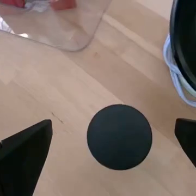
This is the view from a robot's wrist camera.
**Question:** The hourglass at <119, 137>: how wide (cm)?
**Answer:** 4.5cm

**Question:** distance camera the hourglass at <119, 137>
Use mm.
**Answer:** 124mm

